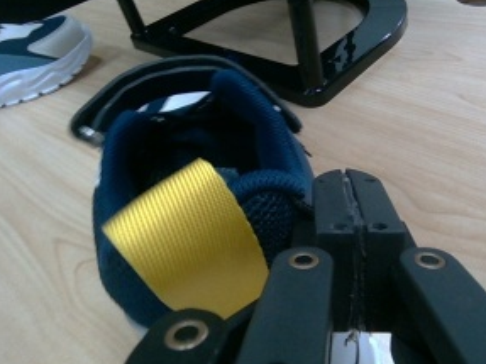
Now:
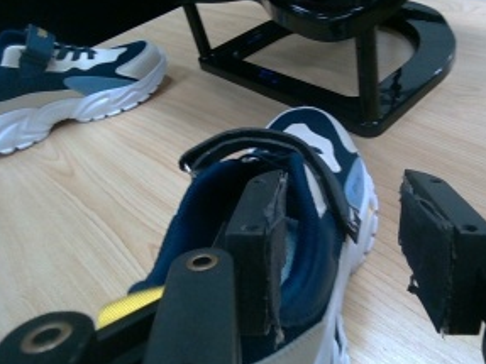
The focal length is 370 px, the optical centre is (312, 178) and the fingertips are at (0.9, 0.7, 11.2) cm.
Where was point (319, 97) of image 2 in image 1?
[259, 68]
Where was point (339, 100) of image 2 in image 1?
[281, 70]
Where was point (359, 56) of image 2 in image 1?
[292, 11]
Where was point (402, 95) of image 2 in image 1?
[348, 62]
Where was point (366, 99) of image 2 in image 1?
[306, 63]
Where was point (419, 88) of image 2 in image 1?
[366, 54]
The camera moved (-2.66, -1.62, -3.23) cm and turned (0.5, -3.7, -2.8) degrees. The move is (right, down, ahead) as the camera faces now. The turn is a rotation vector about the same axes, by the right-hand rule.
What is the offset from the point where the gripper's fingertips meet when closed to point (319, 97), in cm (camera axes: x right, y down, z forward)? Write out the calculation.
In image 1: (259, 68)
Lens distortion: small
With the camera's turn undone = (259, 68) rotated by (-0.5, 3.7, 2.8) degrees = (289, 70)
Parallax in x = 289 - 319 = -30 px
Pixels from centre = 289 - 312 = -23 px
Depth = (focal length * move right - pixels from centre * move ahead) / parallax = (370 * (-2.66) - (-23) * (-3.23)) / (-30) = (-984.2 - 74.29) / (-30) = -1058.49 / (-30) = 35.3 cm
Right of the camera = (x - centre x) * depth / focal length = (319 - 312) * 35.3 / 370 = 0.7 cm
Down from the camera = (y - centre y) * depth / focal length = (97 - 178) * 35.3 / 370 = -7.7 cm
From the fingertips = (right, down, depth) - fingertips = (0.7, -7.7, 35.3) - (0.9, 0.7, 11.2) = (-0.2, -8.4, 24.1) cm
Is that point where the fingertips would close? no
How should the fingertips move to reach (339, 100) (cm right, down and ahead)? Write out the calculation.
In image 1: (281, 70)
Lens distortion: small
With the camera's turn undone = (281, 70) rotated by (-0.5, 3.7, 2.8) degrees = (310, 73)
Parallax in x = 310 - 339 = -29 px
Pixels from centre = 310 - 312 = -2 px
Depth = (focal length * move right - pixels from centre * move ahead) / parallax = (370 * (-2.66) - (-2) * (-3.23)) / (-29) = (-984.2 - 6.46) / (-29) = -990.66 / (-29) = 34.2 cm
Right of the camera = (x - centre x) * depth / focal length = (339 - 312) * 34.2 / 370 = 2.5 cm
Down from the camera = (y - centre y) * depth / focal length = (100 - 178) * 34.2 / 370 = -7.2 cm
From the fingertips = (right, down, depth) - fingertips = (2.5, -7.2, 34.2) - (0.9, 0.7, 11.2) = (1.6, -7.9, 23.0) cm
Is that point where the fingertips would close? no
